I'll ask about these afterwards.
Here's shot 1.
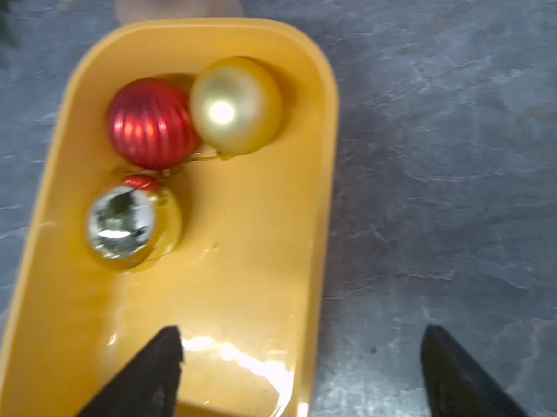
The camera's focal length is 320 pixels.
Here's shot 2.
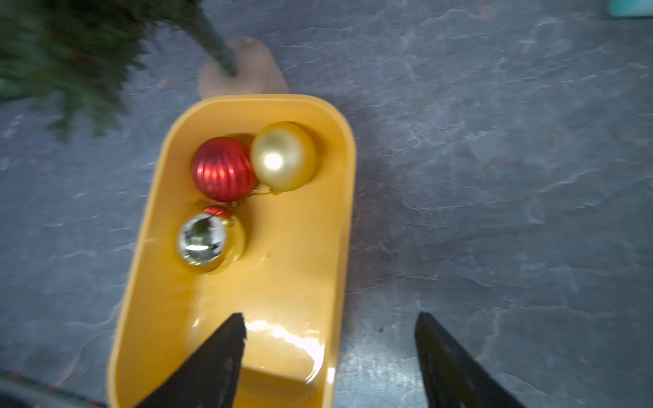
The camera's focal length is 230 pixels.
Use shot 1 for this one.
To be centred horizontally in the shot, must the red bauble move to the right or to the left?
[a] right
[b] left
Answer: a
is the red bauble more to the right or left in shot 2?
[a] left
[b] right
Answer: a
